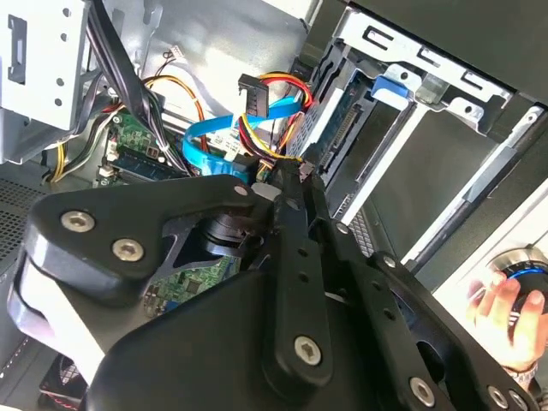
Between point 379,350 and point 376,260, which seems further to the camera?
point 376,260

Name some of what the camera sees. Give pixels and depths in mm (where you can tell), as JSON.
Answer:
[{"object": "small black plug", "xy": [300, 168], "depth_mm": 156}, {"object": "flat blue ribbon cable", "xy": [196, 154]}, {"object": "round blue-ringed knob", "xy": [524, 272], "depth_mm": 382}]

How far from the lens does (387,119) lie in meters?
0.167

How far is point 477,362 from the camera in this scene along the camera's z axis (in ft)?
0.280

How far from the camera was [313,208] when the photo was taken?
13.6 centimetres

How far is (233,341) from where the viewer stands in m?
0.066

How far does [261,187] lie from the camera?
0.130m

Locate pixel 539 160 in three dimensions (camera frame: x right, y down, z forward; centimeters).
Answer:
(12.1, -2.0, 15.2)

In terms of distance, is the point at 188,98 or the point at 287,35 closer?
the point at 287,35

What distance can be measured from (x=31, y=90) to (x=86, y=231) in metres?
0.128

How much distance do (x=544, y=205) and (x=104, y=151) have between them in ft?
1.541

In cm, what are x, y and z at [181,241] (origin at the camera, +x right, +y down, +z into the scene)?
(-2.7, 1.1, 9.9)

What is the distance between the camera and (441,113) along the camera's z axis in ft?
0.806

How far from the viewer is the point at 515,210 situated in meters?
0.166

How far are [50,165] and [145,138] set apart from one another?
11.5cm

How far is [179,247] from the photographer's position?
9.9 cm

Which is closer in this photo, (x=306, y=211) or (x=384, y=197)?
(x=306, y=211)

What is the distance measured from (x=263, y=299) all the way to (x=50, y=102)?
0.148m
